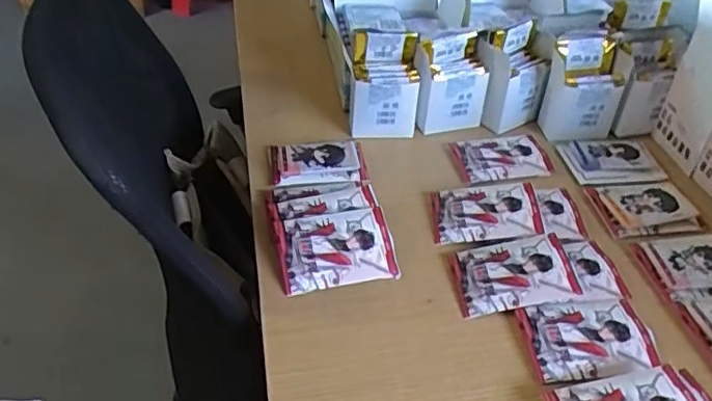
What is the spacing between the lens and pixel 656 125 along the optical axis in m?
0.759

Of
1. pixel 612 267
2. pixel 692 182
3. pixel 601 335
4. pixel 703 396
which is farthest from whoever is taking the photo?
pixel 692 182

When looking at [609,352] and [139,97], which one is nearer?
[609,352]

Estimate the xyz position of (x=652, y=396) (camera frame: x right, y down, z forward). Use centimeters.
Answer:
(21.5, 14.2, 45.0)

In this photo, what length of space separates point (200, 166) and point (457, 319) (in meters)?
0.449

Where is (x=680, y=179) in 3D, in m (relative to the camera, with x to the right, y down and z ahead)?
(0.359, -0.024, 0.687)

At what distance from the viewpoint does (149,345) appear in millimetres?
1634

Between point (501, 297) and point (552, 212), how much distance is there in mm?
141

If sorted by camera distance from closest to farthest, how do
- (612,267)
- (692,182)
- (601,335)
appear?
(601,335) < (612,267) < (692,182)

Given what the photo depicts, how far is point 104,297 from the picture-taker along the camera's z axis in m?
1.678

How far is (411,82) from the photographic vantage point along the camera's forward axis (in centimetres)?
71.1

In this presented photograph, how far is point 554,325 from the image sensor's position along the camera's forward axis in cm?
51.7

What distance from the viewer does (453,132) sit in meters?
0.764

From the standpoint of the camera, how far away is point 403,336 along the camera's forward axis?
0.520 metres

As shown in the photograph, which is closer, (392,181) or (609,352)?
(609,352)

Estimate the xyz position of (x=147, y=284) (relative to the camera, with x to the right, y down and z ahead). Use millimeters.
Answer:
(-530, 213, 1580)

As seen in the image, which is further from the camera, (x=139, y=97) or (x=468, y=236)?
(x=139, y=97)

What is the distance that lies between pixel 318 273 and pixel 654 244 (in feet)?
1.080

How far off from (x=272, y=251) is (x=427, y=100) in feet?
0.891

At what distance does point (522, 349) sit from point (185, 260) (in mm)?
281

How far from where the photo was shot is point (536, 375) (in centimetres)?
48.6

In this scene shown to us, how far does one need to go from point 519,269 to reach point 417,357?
129 millimetres

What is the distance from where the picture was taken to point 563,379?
0.482 m
